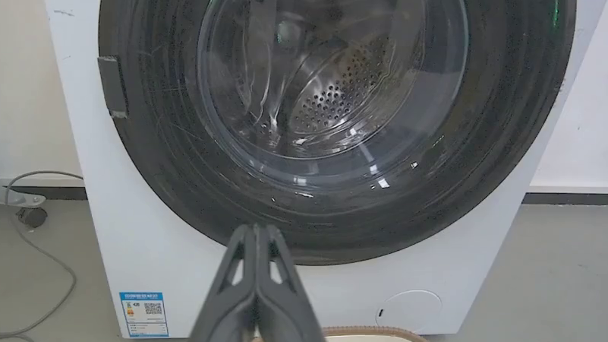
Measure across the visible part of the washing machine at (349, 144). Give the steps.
Actual size ~ 61.3 cm
Edges: (75, 144), (545, 144)
Apparent size = 545 - 75 = 470 px
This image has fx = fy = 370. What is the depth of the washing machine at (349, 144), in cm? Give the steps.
Distance from the camera = focal length * actual size / apparent size = 370 * 61.3 / 470 = 48.3 cm
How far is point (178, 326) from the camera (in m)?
0.653
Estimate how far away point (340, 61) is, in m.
0.473
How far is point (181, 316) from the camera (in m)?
0.640
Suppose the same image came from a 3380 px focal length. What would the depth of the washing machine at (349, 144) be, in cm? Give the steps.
Distance from the camera = focal length * actual size / apparent size = 3380 * 61.3 / 470 = 440.8 cm
